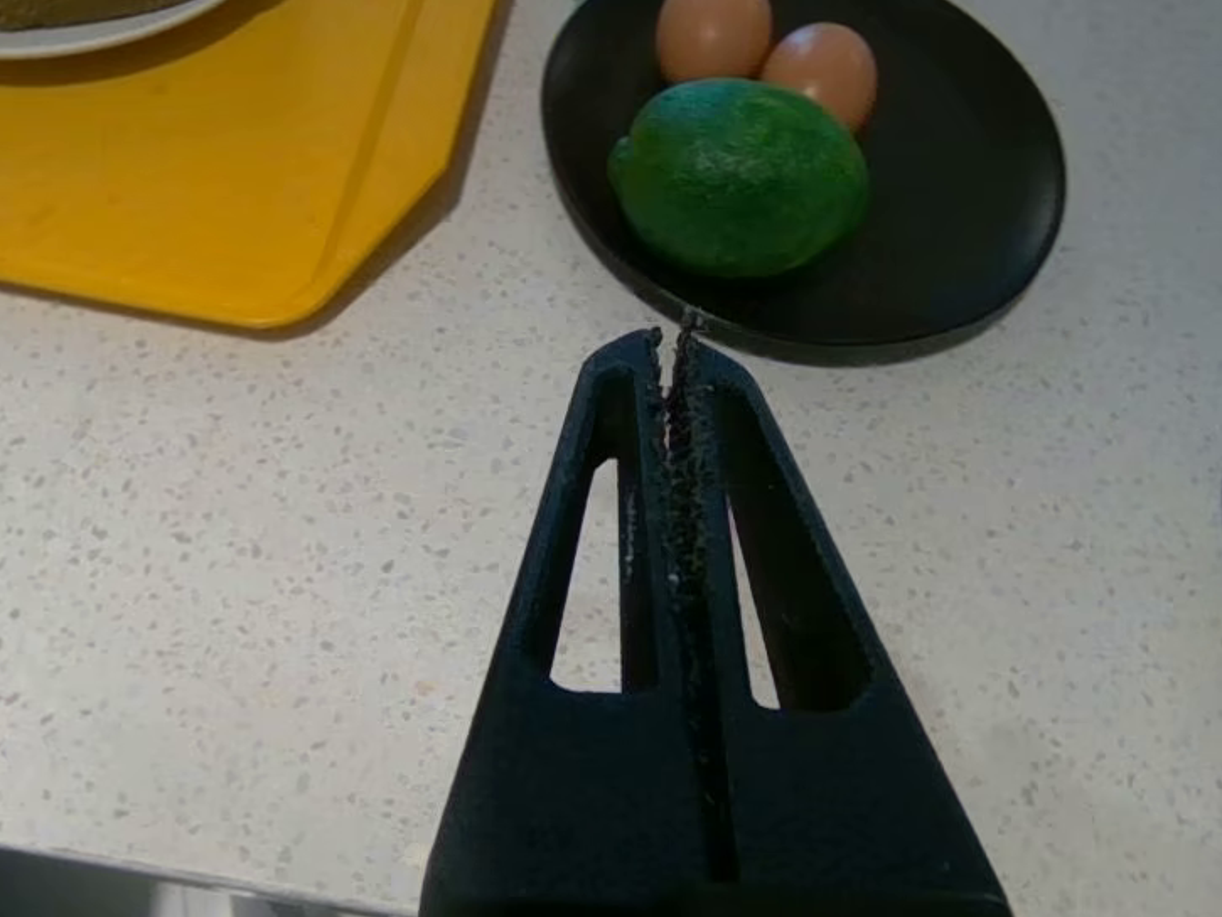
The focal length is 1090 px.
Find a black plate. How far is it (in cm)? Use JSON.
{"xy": [946, 250], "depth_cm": 40.1}
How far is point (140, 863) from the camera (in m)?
0.29
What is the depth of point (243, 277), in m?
0.37
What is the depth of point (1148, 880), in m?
0.31
